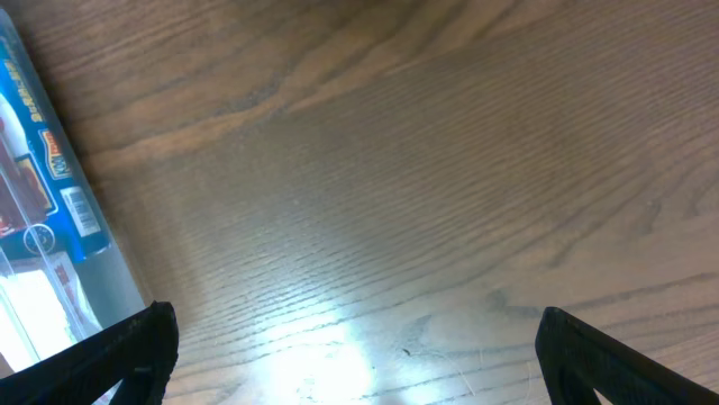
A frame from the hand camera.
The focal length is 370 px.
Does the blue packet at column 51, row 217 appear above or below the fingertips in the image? Above.
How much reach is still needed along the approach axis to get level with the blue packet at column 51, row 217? 13.8 centimetres.
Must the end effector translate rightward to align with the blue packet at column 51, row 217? No.
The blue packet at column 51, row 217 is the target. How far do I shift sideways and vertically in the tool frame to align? 20.2 centimetres left, 3.7 centimetres down.
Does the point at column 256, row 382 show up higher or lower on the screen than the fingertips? Lower.
